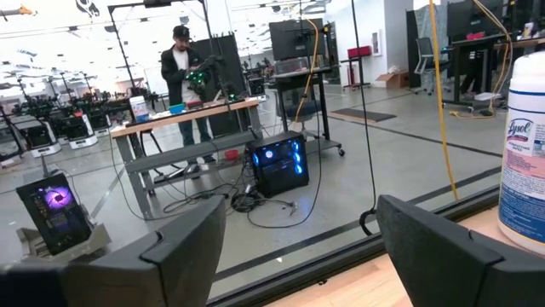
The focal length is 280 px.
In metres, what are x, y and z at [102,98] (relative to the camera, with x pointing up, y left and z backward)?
(0.837, 2.484, -3.944)

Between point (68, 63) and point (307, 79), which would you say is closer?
point (307, 79)

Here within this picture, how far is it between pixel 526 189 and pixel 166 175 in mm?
2857

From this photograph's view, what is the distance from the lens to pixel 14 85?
370.0cm

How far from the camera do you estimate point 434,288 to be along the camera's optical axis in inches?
2.90

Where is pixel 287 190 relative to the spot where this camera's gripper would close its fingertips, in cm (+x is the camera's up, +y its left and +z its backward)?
(-27.0, -9.7, -224.3)

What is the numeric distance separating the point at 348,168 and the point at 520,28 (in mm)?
2273

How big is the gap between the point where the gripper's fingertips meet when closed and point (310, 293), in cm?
25.9

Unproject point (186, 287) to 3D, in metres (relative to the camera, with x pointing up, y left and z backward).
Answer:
(-0.034, 0.023, -0.071)

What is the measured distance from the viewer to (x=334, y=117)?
4.113 meters

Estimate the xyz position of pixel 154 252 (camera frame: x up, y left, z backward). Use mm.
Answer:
(-22, 28, -63)

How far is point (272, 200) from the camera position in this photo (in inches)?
86.99

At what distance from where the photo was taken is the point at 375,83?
5134mm

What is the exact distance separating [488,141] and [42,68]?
17.597ft

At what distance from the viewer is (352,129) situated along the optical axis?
351.6cm

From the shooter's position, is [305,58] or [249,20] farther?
[249,20]

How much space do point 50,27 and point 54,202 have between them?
3039 mm

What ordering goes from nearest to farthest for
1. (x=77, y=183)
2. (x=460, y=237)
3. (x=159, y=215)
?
(x=460, y=237)
(x=159, y=215)
(x=77, y=183)

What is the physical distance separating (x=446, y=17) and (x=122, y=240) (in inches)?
162.57

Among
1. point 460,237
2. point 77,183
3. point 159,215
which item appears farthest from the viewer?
point 77,183

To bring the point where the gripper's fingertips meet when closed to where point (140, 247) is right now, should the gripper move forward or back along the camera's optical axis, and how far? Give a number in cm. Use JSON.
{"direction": "back", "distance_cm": 4.4}

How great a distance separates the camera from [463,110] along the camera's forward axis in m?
3.435

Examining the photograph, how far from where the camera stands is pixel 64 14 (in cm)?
358.6

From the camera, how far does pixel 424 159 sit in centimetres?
235.9

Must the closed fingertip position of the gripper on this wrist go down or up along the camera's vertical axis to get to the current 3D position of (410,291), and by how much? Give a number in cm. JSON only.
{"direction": "down", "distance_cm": 2.3}

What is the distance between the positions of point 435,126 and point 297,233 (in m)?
2.239

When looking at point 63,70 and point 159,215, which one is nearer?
point 159,215
